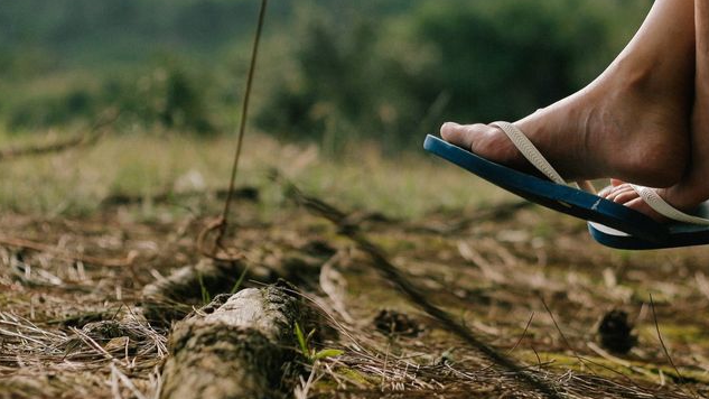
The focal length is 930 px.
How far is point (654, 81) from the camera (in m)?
0.889
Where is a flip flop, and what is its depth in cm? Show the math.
Location: (551, 187)
Endpoints: (426, 136), (666, 239)
Size in pixels = sqrt((666 - 426)^2 + (239 - 136)^2) = 261 px
True size ≈ 24.4 cm
Depth = focal length * true size / size in pixels = 930 * 24.4 / 261 = 86.9 cm
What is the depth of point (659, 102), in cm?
88.4
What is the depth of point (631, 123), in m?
0.891
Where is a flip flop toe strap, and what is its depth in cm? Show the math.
Location: (534, 155)
Endpoints: (492, 121), (591, 193)
Size in pixels = sqrt((591 - 492)^2 + (193 - 121)^2) = 122 px
True size ≈ 11.9 cm
Depth = focal length * true size / size in pixels = 930 * 11.9 / 122 = 90.7 cm
